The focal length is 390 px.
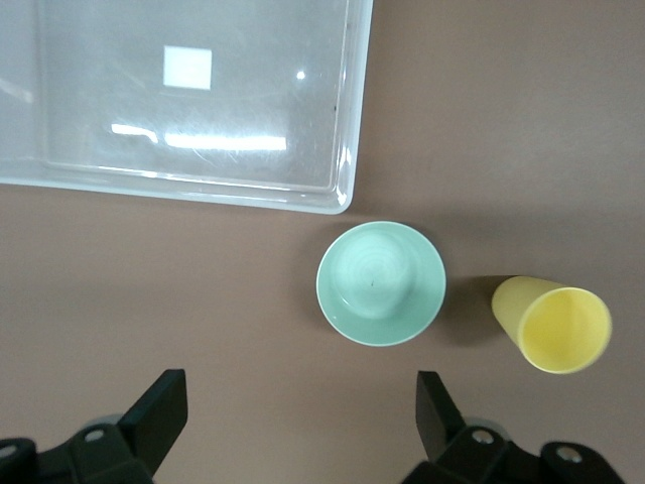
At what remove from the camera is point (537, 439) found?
43.6cm

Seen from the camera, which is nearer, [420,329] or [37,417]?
[420,329]

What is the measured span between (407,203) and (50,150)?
0.360 m

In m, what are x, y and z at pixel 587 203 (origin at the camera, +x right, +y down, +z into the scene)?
(0.264, -0.044, 0.391)

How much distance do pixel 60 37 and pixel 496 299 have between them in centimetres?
49.4

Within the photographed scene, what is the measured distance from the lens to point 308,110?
1.238ft

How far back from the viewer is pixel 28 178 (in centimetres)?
31.9

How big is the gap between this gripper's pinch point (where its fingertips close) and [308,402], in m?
0.288

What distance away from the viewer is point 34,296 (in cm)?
41.1

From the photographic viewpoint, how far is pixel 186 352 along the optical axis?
42.1cm

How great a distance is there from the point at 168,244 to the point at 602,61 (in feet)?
1.507

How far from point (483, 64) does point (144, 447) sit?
40.0cm

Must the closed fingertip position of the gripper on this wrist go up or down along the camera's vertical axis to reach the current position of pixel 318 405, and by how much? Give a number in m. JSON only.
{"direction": "down", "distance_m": 0.114}

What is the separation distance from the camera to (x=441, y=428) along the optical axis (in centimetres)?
11.6

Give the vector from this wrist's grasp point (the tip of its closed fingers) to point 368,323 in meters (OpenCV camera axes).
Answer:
(0.054, 0.017, 0.238)

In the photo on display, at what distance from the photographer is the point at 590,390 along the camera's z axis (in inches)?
16.78

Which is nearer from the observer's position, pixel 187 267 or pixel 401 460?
pixel 187 267

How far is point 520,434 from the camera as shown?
435 millimetres

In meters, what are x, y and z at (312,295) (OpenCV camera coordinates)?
(-0.013, 0.052, 0.410)

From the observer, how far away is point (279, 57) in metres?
0.369

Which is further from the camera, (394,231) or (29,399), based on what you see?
(29,399)

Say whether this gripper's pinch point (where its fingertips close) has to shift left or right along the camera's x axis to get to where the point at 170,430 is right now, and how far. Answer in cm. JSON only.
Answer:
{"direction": "left", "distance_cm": 4.4}

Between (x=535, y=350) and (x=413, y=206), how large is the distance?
6.97 inches

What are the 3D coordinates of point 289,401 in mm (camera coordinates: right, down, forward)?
(-40, 172, 430)

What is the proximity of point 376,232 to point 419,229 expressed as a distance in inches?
1.76
